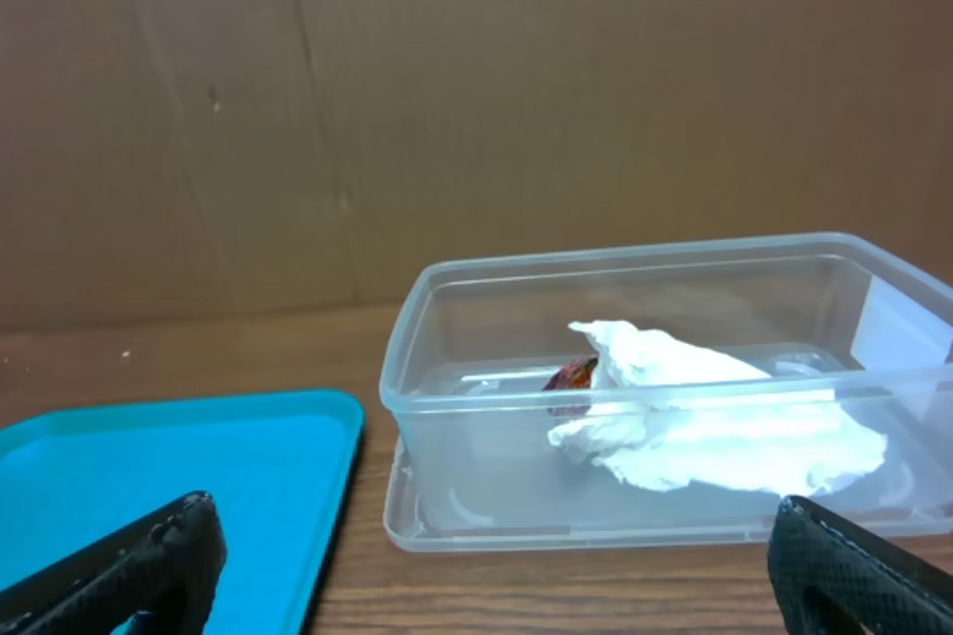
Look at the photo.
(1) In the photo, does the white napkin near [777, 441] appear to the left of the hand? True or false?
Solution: false
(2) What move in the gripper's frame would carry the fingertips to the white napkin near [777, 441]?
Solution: 16.5 cm to the right / 13.5 cm down / 20.2 cm forward
